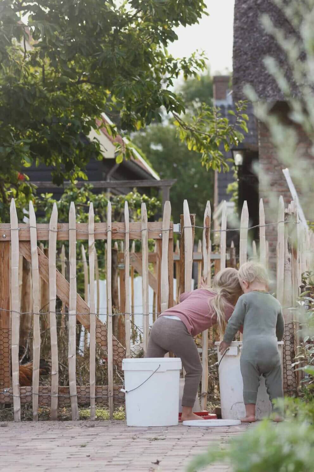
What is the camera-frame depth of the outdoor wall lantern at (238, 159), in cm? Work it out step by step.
Opposite edges: (237, 149), (239, 166)
True size across the view ≈ 30.3 cm
Apparent size = √((239 - 237)² + (166 - 149)²) = 17 px
Focal length ≈ 1230 px
Distance = focal length · true size / apparent size = 1230 · 30.3 / 17 = 2192.3 cm
